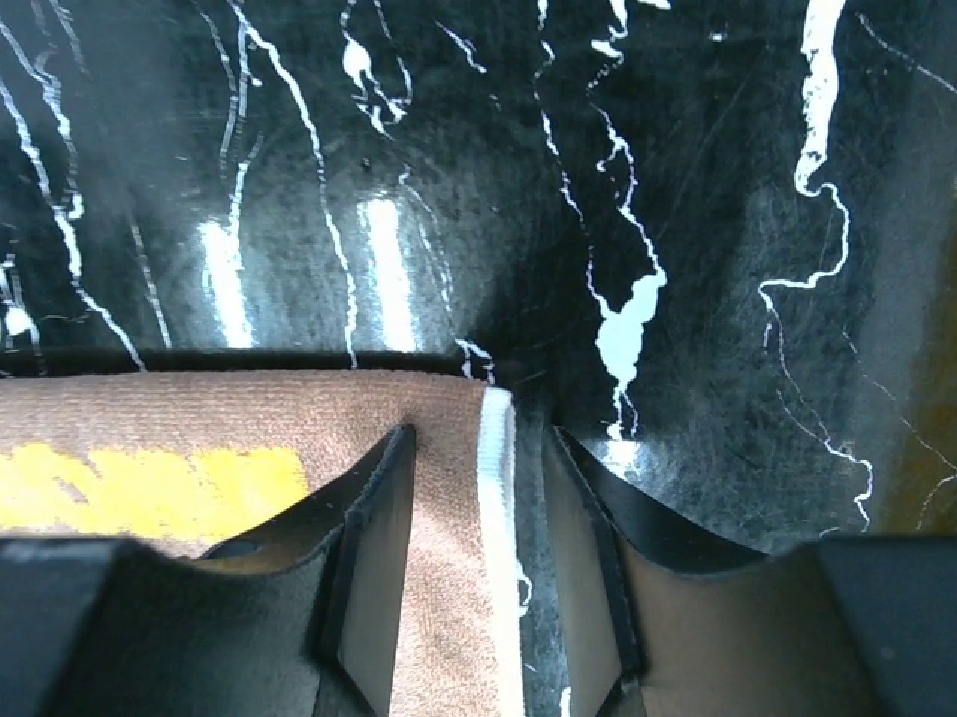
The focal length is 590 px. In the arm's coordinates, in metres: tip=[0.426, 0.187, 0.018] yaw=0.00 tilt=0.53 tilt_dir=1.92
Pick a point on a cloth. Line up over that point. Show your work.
Cloth: pixel (177, 462)
Spot straight below the gripper: (477, 441)
Gap right in the image ≈ -0.085 m
Gap up in the image ≈ -0.012 m
Image right, in the arm's axes = (cos(yaw), sin(yaw)) = (cos(0.00), sin(0.00)) = (1.000, 0.000)
Image up, in the arm's axes = (-sin(yaw), cos(yaw)) = (0.000, 1.000)
Move = gap right × image right + gap up × image up = -0.085 × (1.000, 0.000) + (-0.012) × (0.000, 1.000) = (-0.085, -0.012) m
Target = tip + move = (0.426, 0.187) + (-0.085, -0.012) = (0.341, 0.175) m
Distance to move = √((-0.085)² + (-0.012)²) = 0.086 m
Lined up before the move (within 0.02 m)? 0.086 ≥ 0.02, so no
